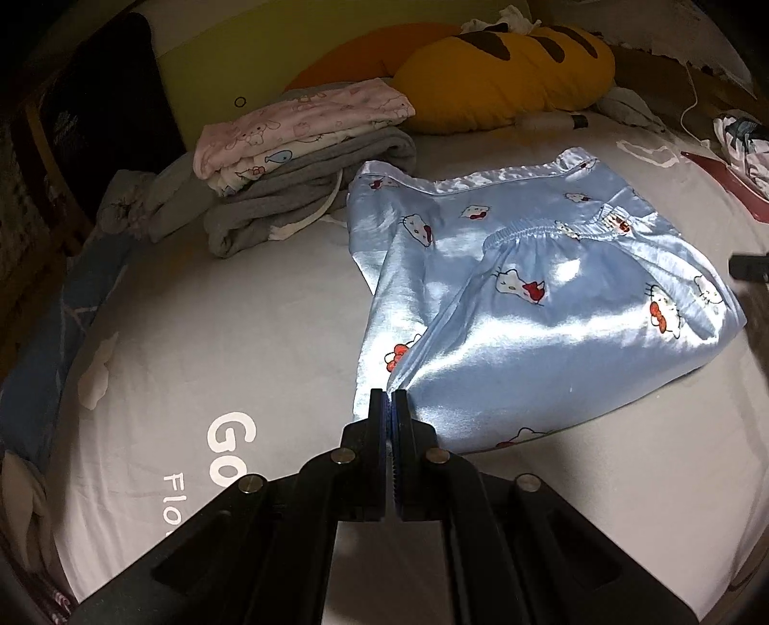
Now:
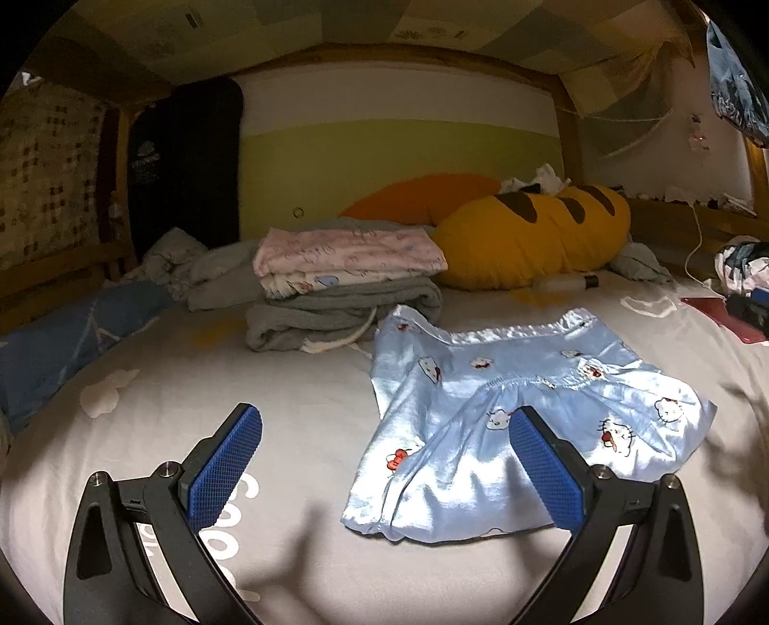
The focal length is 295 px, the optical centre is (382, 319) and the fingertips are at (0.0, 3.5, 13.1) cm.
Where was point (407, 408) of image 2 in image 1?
[398, 287]
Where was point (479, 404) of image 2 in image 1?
[489, 268]
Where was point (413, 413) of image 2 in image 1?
[407, 292]
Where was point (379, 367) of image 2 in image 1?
[359, 238]
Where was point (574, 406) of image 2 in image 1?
[610, 262]
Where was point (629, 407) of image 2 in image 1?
[668, 273]
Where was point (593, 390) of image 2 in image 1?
[623, 245]
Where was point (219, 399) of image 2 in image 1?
[195, 329]
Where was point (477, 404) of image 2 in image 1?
[488, 269]
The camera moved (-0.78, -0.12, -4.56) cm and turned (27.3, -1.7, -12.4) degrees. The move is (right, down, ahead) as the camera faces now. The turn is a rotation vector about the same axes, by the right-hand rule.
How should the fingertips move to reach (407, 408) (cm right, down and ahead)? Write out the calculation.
In image 1: (398, 287)
Lens distortion: too large to triangulate
Depth ≈ 19.9 cm
Right of the camera ≈ 1.7 cm
Down from the camera ≈ 6.2 cm
Offset = (right, down, depth) − fingertips = (1.7, 6.2, 19.9) − (0.0, 3.5, 13.1) = (1.7, 2.7, 6.8) cm
If I closed now, would that point be between the fingertips? no
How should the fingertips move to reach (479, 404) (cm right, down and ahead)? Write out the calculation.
In image 1: (489, 268)
Lens distortion: too large to triangulate
Depth ≈ 18.9 cm
Right of the camera ≈ 6.6 cm
Down from the camera ≈ 5.8 cm
Offset = (right, down, depth) − fingertips = (6.6, 5.8, 18.9) − (0.0, 3.5, 13.1) = (6.6, 2.3, 5.8) cm
If I closed now, would that point be between the fingertips? no
